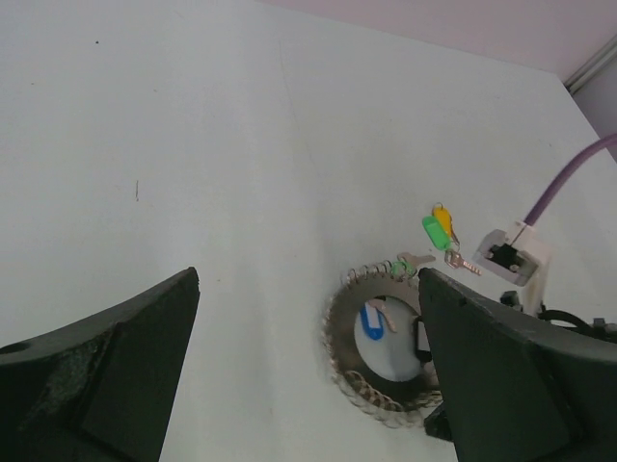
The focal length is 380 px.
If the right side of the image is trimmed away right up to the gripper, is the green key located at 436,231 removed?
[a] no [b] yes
[b] yes
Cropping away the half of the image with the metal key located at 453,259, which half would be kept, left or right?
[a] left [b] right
[a] left
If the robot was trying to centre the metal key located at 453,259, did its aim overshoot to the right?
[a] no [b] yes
[a] no
